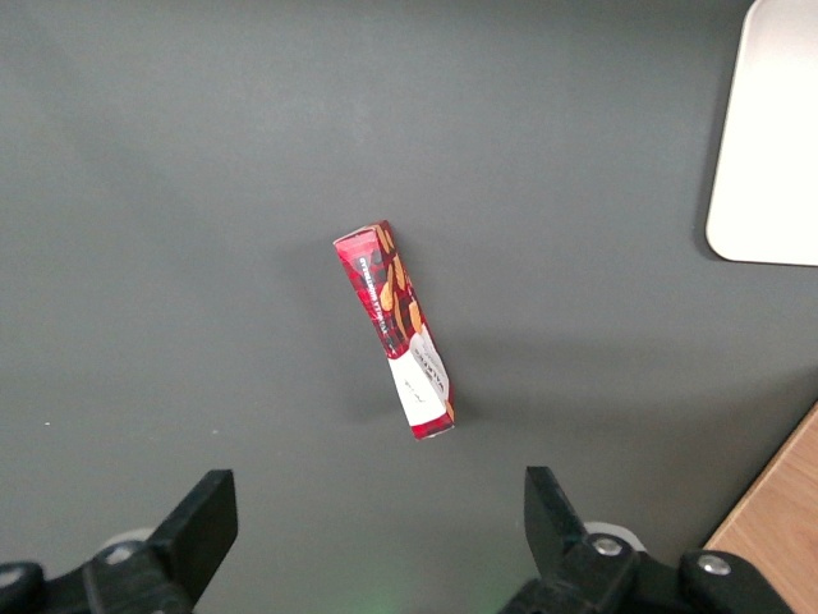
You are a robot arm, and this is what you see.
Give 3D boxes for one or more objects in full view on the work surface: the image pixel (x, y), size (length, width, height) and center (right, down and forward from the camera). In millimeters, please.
red snack box: [370, 257]; [210, 47, 115]; [-6, 18, 512] mm

